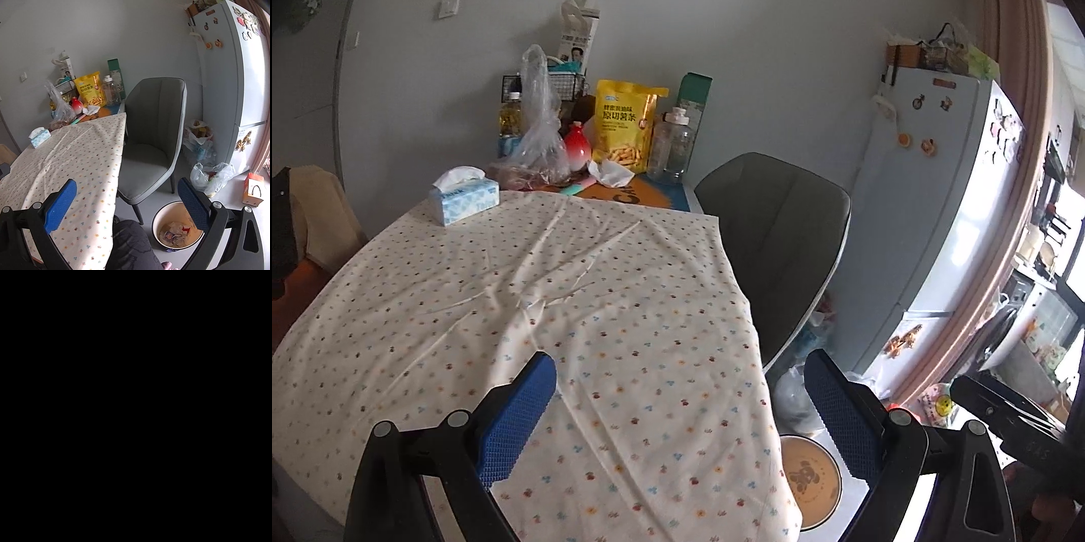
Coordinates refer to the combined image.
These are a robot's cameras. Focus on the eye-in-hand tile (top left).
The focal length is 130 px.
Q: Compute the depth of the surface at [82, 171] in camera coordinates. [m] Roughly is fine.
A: around 0.36 m
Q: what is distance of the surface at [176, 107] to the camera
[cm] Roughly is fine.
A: around 61 cm
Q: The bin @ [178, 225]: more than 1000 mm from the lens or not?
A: no
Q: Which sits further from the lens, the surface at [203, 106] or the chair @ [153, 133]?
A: the surface at [203, 106]
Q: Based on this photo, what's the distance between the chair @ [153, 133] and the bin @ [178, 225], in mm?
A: around 625 mm
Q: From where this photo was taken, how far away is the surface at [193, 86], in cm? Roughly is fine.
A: around 103 cm
